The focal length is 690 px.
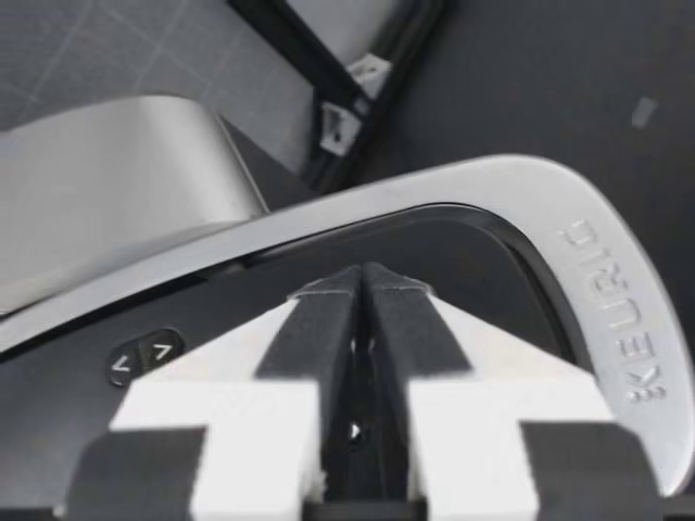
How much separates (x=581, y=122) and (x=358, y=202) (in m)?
0.313

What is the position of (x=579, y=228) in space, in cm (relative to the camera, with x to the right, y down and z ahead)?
(4.9, -0.7, 16.2)

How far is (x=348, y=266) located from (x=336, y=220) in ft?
0.040

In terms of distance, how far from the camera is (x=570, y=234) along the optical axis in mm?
162

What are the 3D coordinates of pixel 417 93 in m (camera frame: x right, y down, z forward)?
(0.034, -0.114, 0.487)

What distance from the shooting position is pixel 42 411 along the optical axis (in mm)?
177

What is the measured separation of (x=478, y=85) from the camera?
0.472 metres

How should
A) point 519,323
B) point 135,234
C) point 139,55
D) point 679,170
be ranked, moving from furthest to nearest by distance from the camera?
point 679,170 > point 139,55 > point 135,234 > point 519,323

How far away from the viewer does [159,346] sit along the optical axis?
0.172m

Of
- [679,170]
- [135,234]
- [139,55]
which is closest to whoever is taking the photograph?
[135,234]

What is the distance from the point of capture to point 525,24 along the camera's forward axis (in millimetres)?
463

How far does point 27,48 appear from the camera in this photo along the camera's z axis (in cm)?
27.9

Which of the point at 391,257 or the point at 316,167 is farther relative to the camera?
the point at 316,167

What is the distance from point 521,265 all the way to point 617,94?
1.047 feet

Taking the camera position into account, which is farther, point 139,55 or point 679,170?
point 679,170

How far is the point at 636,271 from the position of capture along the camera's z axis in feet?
0.518

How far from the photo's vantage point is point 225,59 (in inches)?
14.74

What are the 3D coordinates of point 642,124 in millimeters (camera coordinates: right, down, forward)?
(169, -82, 430)

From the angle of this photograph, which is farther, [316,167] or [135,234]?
[316,167]

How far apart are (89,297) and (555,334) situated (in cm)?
11.5

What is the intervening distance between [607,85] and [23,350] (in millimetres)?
379

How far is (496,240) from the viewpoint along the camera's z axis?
0.161m

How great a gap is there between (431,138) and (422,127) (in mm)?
11
